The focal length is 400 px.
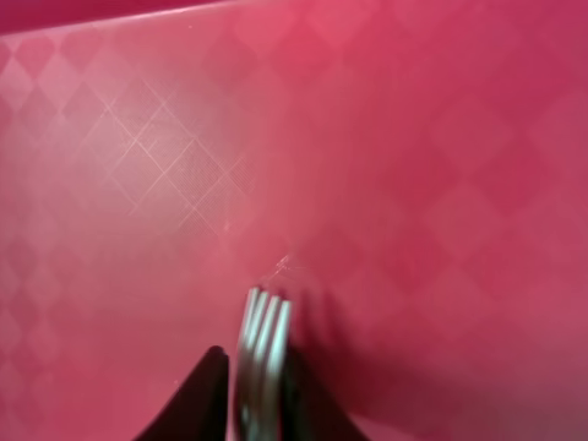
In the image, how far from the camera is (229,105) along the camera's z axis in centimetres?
9.6

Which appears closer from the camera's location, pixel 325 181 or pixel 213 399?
pixel 213 399

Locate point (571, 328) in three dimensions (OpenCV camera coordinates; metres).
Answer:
(0.054, 0.021, 0.083)

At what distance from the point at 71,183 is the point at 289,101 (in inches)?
2.71

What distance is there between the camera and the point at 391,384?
9.3 centimetres

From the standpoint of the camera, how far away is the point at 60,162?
0.111 m

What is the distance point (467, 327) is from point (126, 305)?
0.286 ft

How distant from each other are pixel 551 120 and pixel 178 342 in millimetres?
100

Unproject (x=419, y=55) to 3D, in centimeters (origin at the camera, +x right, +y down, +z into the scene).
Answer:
(2.6, -3.4, 8.5)

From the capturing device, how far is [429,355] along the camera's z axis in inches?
3.56

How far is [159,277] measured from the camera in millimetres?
106

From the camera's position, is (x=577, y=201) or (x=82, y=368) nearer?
(x=577, y=201)

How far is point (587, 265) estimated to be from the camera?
0.268 ft

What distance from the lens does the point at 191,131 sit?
100mm

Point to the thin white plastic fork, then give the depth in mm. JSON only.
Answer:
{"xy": [263, 331], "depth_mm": 95}

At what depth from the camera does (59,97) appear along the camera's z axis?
0.109 metres

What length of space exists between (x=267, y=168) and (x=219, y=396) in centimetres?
5.1
